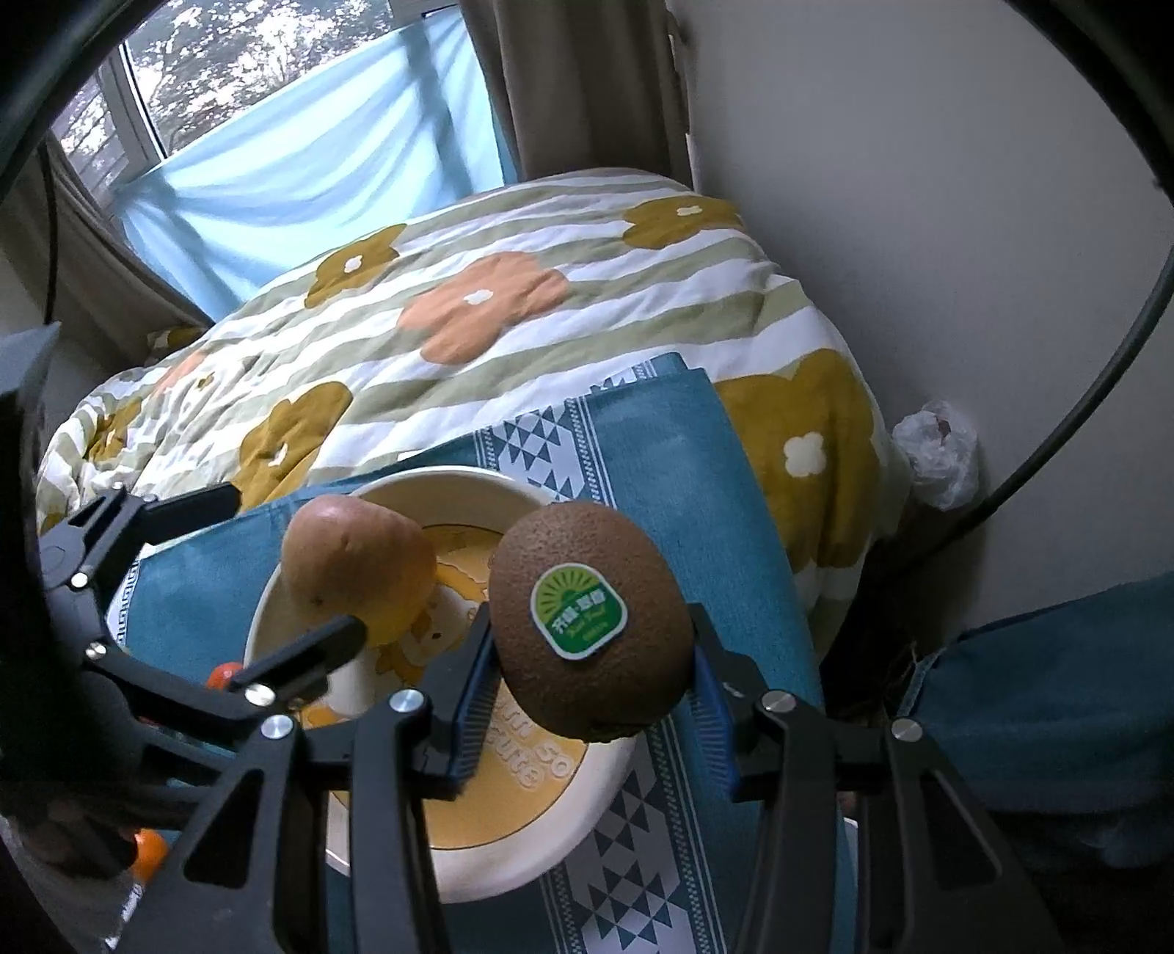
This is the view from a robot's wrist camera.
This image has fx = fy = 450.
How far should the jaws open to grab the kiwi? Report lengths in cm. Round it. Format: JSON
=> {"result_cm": 4}
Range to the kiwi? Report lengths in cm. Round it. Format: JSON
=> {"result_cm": 9}
